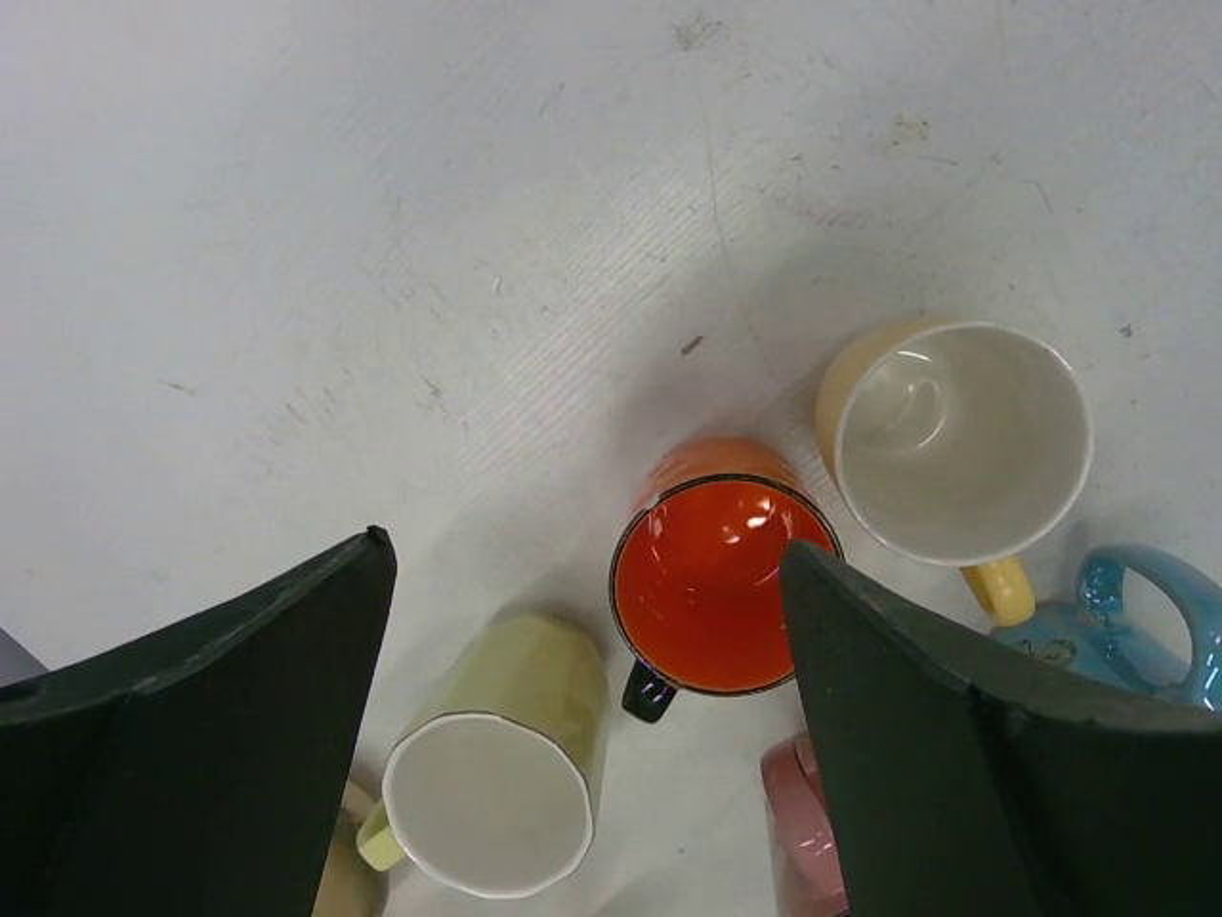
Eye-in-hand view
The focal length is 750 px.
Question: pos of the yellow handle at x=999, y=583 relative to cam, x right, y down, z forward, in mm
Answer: (135, 40, 257)

